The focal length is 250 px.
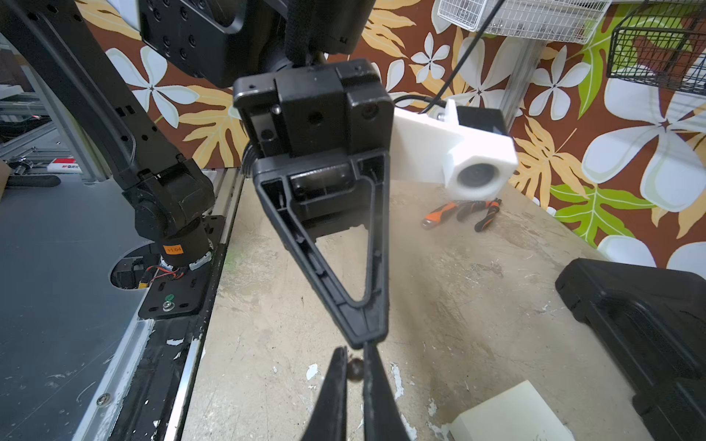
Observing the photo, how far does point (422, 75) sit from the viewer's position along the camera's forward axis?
2.007 ft

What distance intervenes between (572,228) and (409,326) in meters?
0.51

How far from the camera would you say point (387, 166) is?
4.71 inches

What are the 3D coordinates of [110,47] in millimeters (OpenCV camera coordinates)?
(-451, -301, 462)

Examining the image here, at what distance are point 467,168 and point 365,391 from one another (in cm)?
12.1

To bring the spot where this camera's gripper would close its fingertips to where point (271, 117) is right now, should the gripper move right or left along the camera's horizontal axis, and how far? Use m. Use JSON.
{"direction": "left", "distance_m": 0.037}

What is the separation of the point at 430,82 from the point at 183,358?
704 mm

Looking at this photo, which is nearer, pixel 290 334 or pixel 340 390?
pixel 340 390

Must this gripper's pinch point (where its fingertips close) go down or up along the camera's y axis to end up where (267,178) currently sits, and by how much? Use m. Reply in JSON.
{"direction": "up", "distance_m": 0.068}

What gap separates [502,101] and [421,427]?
762 millimetres

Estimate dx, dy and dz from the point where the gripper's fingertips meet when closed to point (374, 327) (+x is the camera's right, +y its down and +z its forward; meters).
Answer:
(0.008, -0.011, 0.002)

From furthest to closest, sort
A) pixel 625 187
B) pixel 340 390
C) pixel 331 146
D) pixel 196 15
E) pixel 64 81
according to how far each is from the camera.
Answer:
pixel 625 187, pixel 64 81, pixel 196 15, pixel 331 146, pixel 340 390

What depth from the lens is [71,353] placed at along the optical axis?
28.0 cm

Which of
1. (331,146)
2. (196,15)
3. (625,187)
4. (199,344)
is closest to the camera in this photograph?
(331,146)

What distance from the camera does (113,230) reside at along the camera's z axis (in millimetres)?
430

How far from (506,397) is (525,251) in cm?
30.7

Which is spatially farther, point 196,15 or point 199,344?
point 199,344

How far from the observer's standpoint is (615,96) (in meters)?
0.48

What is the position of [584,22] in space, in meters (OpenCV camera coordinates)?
(0.435, -0.342, 0.460)

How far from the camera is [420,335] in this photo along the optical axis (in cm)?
33.0

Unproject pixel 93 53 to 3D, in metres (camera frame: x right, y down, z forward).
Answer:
(-0.258, -0.155, 0.247)

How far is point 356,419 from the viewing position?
0.836ft

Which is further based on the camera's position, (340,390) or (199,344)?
(199,344)

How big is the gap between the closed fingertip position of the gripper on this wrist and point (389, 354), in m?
0.24

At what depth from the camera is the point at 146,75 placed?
49.6cm

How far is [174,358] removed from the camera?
0.29 m

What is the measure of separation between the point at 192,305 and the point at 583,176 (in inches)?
30.76
